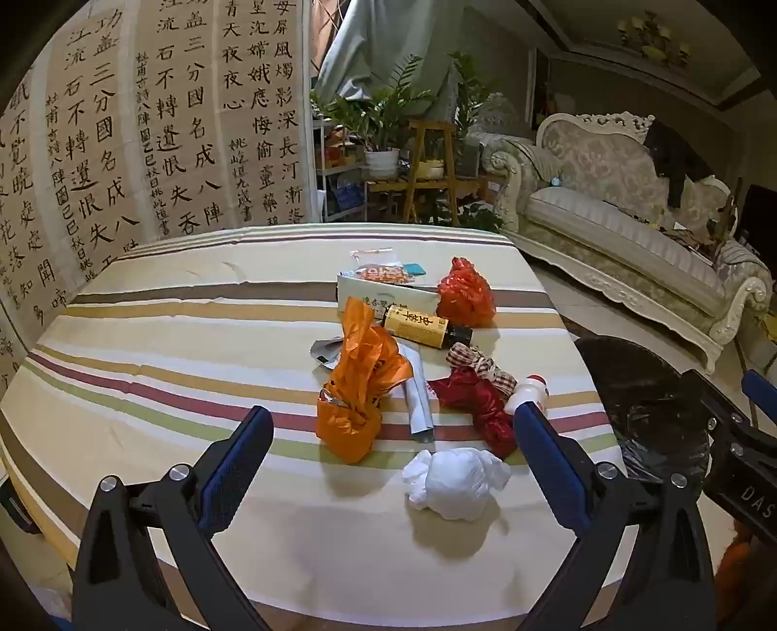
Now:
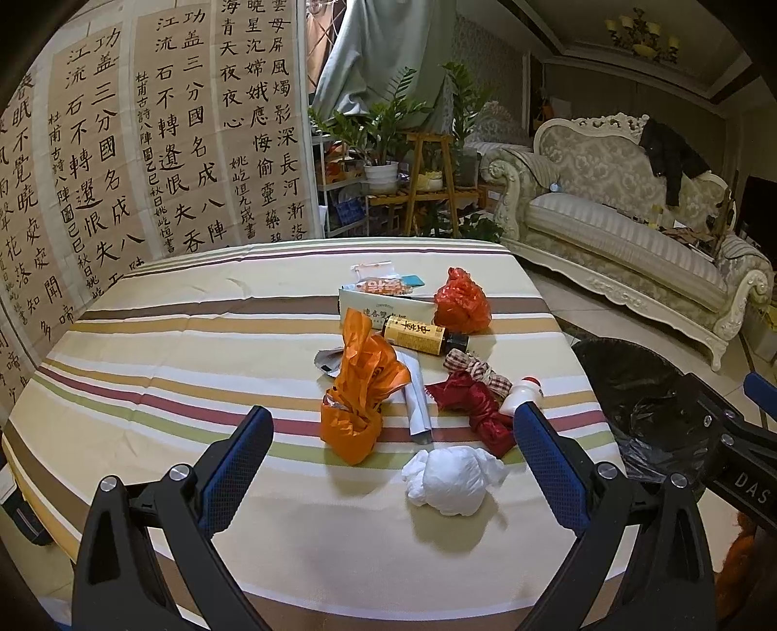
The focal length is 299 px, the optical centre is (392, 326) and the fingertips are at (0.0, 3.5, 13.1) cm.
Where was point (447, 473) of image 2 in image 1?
[452, 478]
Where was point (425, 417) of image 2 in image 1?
[427, 415]
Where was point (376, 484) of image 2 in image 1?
[374, 484]
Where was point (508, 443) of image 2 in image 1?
[513, 444]
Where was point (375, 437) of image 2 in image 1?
[373, 435]
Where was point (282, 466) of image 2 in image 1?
[276, 464]
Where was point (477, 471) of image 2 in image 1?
[481, 474]
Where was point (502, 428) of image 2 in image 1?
[507, 428]
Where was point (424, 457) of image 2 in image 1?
[427, 458]
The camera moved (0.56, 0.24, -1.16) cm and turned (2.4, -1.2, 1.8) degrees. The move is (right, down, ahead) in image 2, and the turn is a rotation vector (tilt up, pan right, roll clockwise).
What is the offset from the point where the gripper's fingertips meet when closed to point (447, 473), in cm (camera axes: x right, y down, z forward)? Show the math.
In image 1: (452, 478)
Lens distortion: large, but it mostly cancels out here
Without the rotation = (452, 478) rotated by (-2.4, 1.2, -1.8) degrees = (465, 493)
Disparity in y = 493 - 473 = 20 px
Pixels from centre = 493 - 326 = 167 px
Depth = (focal length * move down - pixels from centre * move ahead) / disparity = (299 * 0.24 - 167 * (-1.16)) / 20 = (71.76 - (-193.72)) / 20 = 265.48 / 20 = 13.3 cm
Right of the camera ≈ 2.7 cm
Down from the camera ≈ 7.3 cm
From the fingertips = (right, down, depth) - fingertips = (2.7, 7.3, 13.3) - (0.0, 3.5, 13.1) = (2.7, 3.8, 0.2) cm
Would closing now pinch that exact spot? no
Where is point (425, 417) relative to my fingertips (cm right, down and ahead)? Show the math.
In image 1: (427, 415)
Lens distortion: small
Without the rotation = (427, 415) rotated by (-2.4, 1.2, -1.8) degrees = (437, 428)
Disparity in x = 437 - 425 = 12 px
Pixels from centre = 437 - 392 = 45 px
Depth = (focal length * move right - pixels from centre * move ahead) / disparity = (299 * 0.56 - 45 * (-1.16)) / 12 = (167.44 - (-52.2)) / 12 = 219.64 / 12 = 18.3 cm
Right of the camera ≈ 2.1 cm
Down from the camera ≈ 5.8 cm
From the fingertips = (right, down, depth) - fingertips = (2.1, 5.8, 18.3) - (0.0, 3.5, 13.1) = (2.1, 2.3, 5.2) cm
Would closing now pinch that exact spot? no
